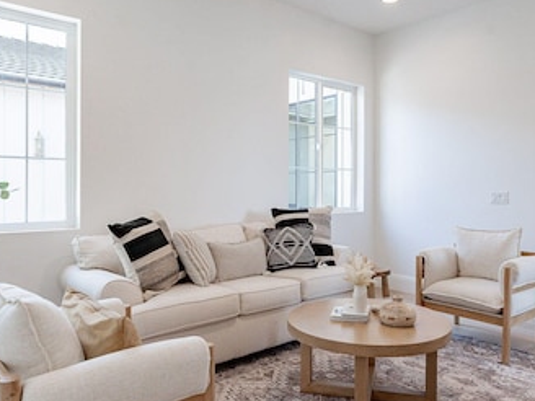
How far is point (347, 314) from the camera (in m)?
2.650
